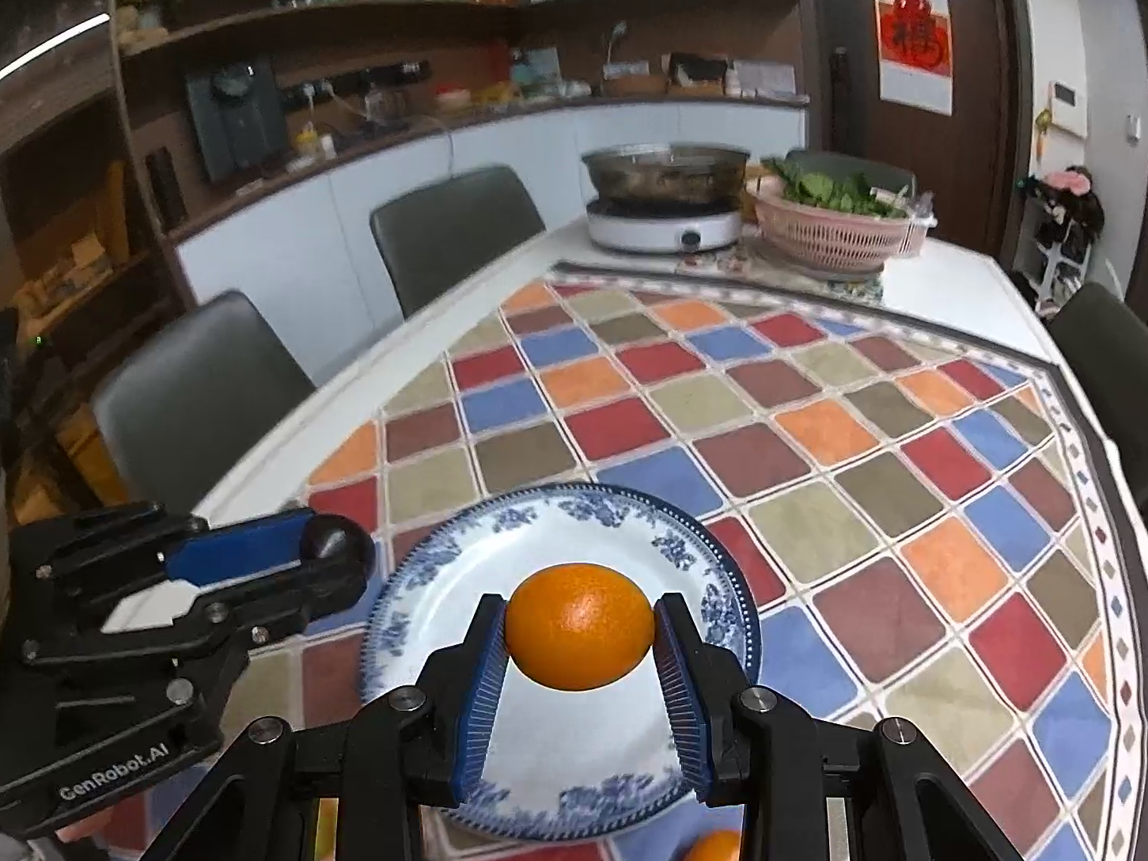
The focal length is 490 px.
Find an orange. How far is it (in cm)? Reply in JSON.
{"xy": [580, 622], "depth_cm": 10.4}
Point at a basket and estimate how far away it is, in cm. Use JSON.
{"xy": [843, 243], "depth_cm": 48.7}
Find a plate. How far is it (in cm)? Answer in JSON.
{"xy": [575, 764], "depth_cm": 20.1}
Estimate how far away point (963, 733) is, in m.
0.172
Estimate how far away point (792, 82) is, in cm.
125.9
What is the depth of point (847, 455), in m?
0.328
